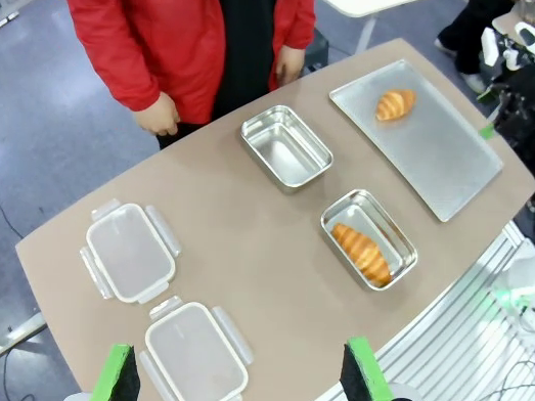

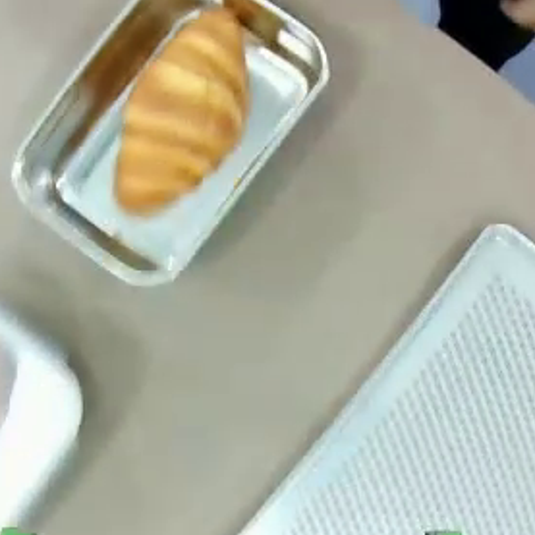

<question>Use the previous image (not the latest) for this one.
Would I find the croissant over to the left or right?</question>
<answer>Right</answer>
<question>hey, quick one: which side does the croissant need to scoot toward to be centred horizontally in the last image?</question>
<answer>Right</answer>
